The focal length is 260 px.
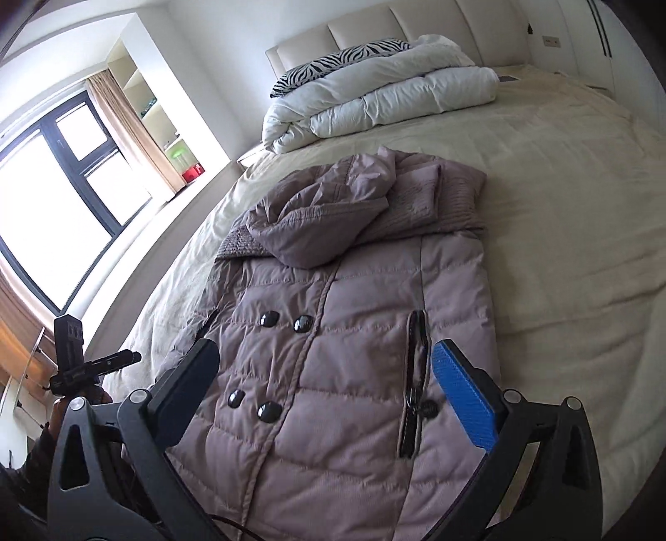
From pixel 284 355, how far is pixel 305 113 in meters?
0.92

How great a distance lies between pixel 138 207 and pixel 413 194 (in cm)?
257.9

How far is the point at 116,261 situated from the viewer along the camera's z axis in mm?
1665

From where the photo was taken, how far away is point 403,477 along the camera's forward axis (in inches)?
5.30

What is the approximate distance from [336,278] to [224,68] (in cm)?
228.0

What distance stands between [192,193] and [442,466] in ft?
6.61

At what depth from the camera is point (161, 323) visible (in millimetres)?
456

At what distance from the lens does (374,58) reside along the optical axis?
2.171 ft

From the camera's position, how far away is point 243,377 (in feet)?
0.86

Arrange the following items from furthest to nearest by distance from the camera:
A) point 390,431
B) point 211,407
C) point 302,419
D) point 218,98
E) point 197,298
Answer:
point 218,98 → point 197,298 → point 211,407 → point 302,419 → point 390,431

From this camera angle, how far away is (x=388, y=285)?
271 mm

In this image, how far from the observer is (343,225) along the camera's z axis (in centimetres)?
32.9

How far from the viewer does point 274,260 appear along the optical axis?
402 millimetres

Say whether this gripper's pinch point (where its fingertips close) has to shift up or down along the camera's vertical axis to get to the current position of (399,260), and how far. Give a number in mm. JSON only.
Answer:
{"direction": "up", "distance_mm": 44}

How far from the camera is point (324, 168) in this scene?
537 mm

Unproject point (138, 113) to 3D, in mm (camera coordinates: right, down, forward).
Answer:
(-1798, -1479, 1632)

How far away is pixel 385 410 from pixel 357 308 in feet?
0.38

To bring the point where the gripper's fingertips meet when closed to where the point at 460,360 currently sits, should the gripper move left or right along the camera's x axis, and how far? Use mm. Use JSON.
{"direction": "right", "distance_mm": 51}

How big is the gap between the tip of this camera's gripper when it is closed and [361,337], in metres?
0.12

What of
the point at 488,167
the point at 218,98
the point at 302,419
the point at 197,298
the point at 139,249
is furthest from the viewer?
the point at 218,98

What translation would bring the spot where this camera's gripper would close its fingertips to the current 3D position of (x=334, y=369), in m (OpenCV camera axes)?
(0.007, 0.059, 0.096)

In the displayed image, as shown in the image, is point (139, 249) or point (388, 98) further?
point (139, 249)

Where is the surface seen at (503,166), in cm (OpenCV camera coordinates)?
(32.9, -18.5, 36.2)

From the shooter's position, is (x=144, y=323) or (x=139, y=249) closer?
(x=144, y=323)

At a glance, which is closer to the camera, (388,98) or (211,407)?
(211,407)

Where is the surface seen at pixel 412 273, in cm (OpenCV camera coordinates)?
(9.5, 0.7, 27.0)

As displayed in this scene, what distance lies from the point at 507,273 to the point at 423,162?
264 millimetres
